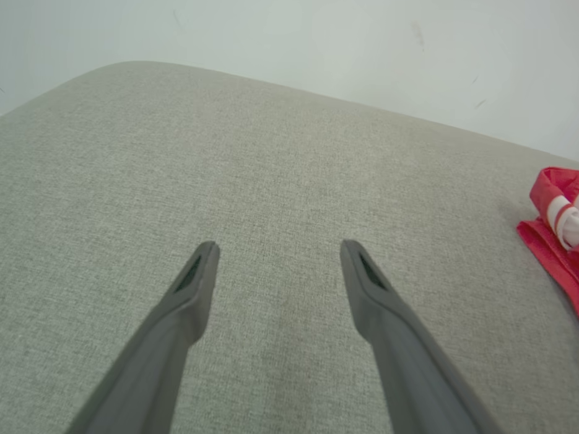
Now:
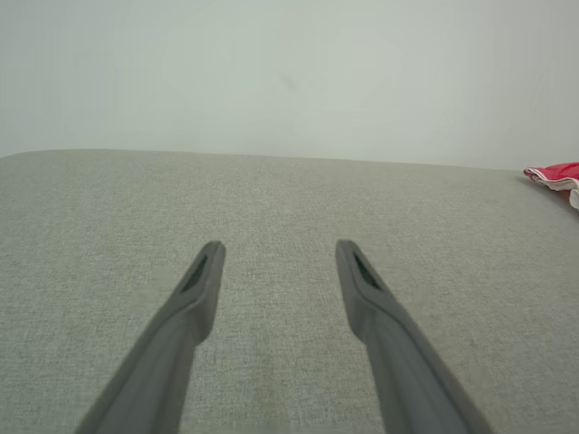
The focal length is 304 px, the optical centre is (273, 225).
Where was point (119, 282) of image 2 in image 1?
[244, 190]
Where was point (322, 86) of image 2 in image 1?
[454, 43]
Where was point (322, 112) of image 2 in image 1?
[444, 74]
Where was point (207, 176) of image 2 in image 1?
[323, 112]
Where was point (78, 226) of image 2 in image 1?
[203, 132]
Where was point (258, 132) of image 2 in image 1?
[367, 83]
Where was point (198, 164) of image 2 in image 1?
[312, 101]
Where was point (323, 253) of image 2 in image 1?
[449, 213]
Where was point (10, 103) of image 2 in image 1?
[133, 11]
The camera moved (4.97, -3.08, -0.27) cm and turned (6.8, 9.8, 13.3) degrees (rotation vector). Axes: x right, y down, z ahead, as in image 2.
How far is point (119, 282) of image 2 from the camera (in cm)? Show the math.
Match in image 1: (244, 190)
Lens distortion: small
With the camera's turn undone = (244, 190) rotated by (-6.8, -9.8, -13.3) degrees = (187, 239)
Disparity in x = 187 - 119 = 68 px
Pixels from centre = 187 - 273 = -86 px
Depth = (focal length * move right - pixels from centre * move ahead) / disparity = (304 * 4.97 - (-86) * (-0.27)) / 68 = (1510.88 - 23.22) / 68 = 1487.66 / 68 = 21.9 cm
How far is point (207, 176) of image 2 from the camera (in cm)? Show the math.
Match in image 1: (323, 112)
Lens distortion: small
With the camera's turn undone = (323, 112) rotated by (-6.8, -9.8, -13.3) degrees = (248, 150)
Disparity in x = 248 - 207 = 41 px
Pixels from centre = 248 - 273 = -25 px
Depth = (focal length * move right - pixels from centre * move ahead) / disparity = (304 * 4.97 - (-25) * (-0.27)) / 41 = (1510.88 - 6.75) / 41 = 1504.13 / 41 = 36.7 cm
